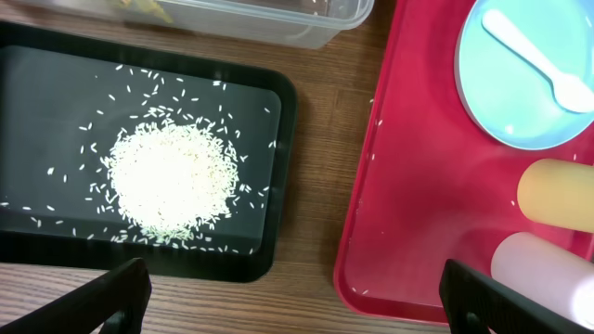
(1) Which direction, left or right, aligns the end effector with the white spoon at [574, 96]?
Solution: Hmm, right.
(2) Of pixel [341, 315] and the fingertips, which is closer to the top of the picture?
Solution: The fingertips are nearer the top of the picture than pixel [341, 315].
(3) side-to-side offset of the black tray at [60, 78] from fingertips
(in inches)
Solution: My estimate is 8.2 inches left.
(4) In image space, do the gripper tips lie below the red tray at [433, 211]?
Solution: Yep.
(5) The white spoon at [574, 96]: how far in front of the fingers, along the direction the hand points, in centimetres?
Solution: Approximately 25.6 centimetres.
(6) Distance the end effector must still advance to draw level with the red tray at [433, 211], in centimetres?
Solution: 20.3 centimetres forward.
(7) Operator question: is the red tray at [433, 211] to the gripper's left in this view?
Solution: nope
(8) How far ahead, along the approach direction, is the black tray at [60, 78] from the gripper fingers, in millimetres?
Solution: About 199 millimetres.
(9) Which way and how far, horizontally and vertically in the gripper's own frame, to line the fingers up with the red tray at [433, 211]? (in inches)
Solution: The gripper should go 5.9 inches right and 4.5 inches down.
